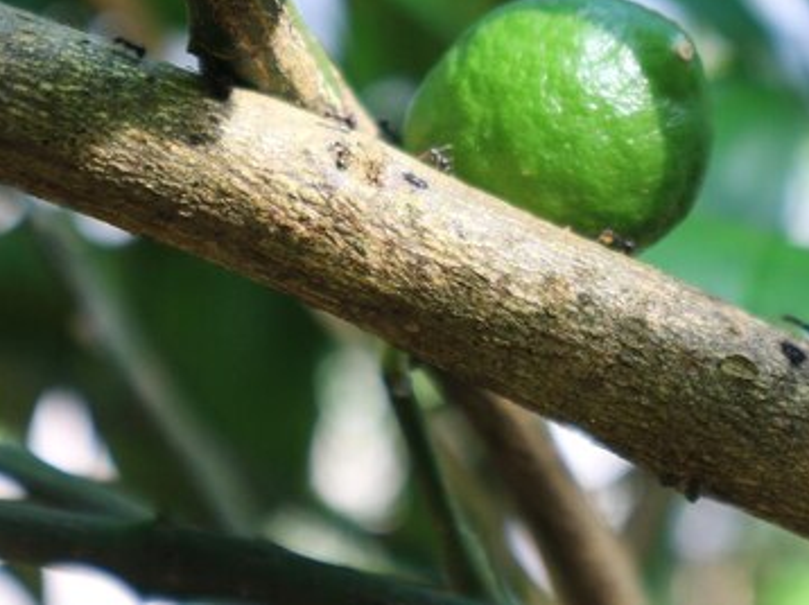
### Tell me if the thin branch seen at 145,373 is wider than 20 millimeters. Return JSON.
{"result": false}

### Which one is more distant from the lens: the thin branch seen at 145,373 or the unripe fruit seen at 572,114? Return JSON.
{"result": "thin branch"}

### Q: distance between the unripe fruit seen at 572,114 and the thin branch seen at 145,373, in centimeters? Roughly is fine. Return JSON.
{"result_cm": 17}

